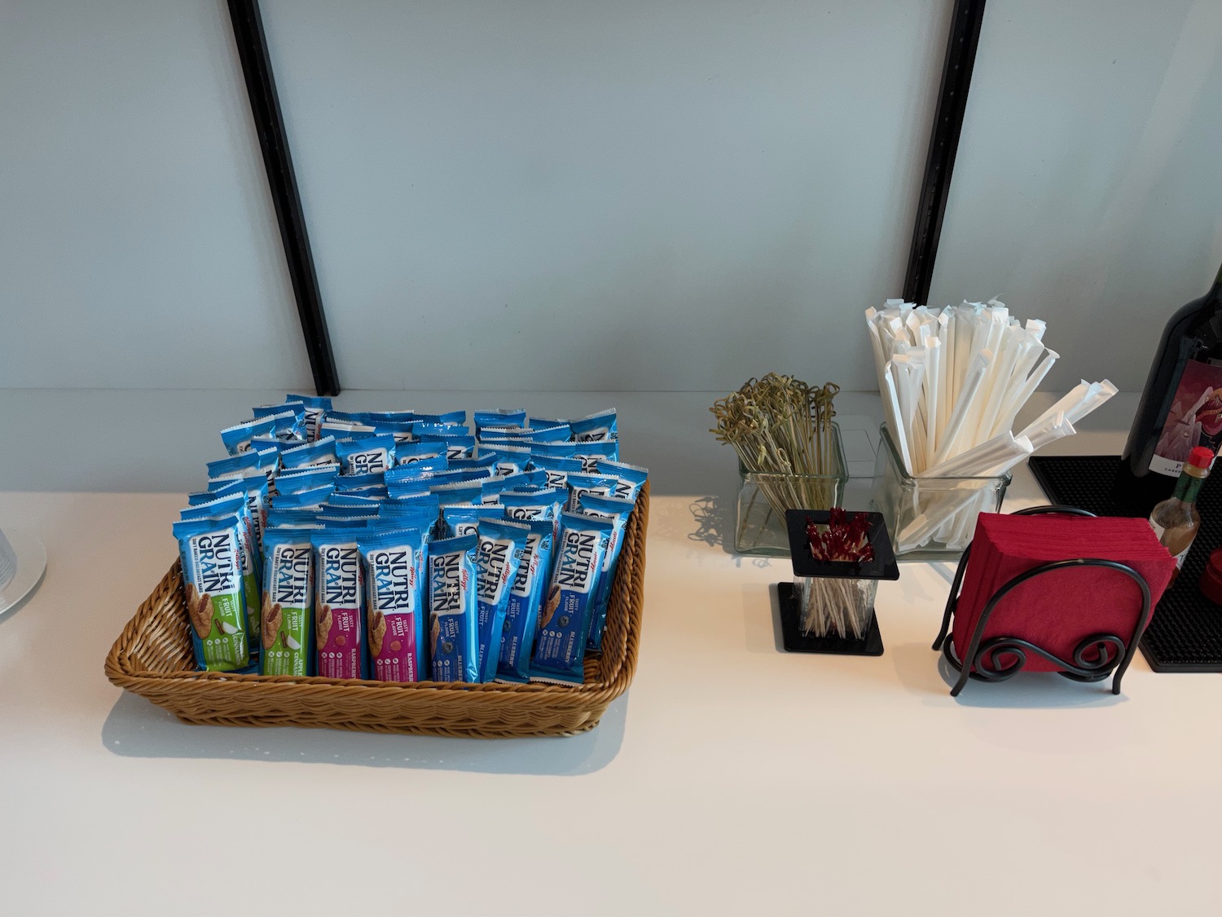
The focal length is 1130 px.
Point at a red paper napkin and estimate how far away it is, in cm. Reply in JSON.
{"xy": [1057, 591], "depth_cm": 85.4}
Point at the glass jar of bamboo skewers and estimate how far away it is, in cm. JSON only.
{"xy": [781, 456], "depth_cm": 101.7}
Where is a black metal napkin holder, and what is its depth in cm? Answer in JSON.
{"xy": [1017, 648], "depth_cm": 87.2}
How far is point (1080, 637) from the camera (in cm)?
87.4
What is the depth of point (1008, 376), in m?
0.967
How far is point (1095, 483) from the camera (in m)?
1.142
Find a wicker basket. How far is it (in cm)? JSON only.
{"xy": [378, 703], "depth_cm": 83.6}
